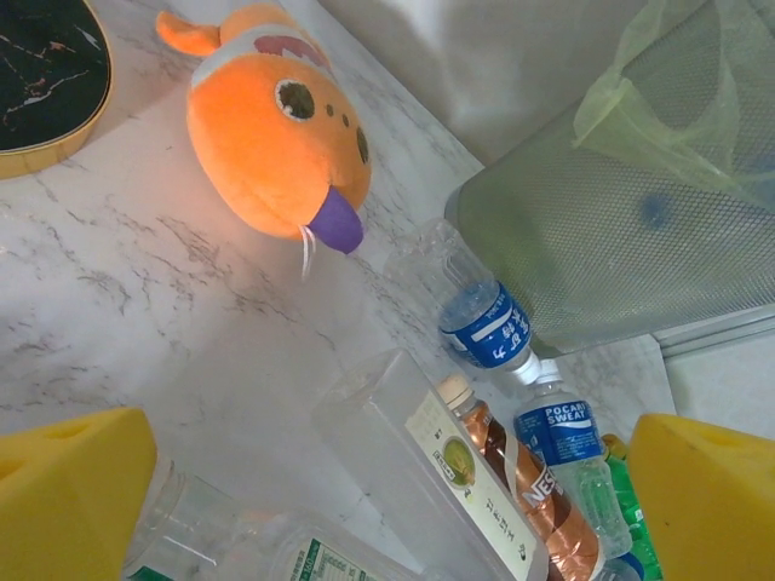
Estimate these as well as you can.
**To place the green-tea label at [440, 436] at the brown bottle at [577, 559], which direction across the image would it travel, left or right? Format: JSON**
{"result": "right"}

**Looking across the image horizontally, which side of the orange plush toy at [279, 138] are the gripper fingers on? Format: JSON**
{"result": "right"}

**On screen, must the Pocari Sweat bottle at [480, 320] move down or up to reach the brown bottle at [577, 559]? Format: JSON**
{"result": "down"}

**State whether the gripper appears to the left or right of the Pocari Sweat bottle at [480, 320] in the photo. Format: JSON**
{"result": "left"}

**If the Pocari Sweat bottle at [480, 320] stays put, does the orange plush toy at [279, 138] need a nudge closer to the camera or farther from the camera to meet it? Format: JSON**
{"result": "farther"}

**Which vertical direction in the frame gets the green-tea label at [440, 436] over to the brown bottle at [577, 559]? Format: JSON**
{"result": "down"}

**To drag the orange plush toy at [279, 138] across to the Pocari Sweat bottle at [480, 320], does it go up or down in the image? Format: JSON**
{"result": "down"}

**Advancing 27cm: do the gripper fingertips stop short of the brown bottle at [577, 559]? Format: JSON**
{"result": false}

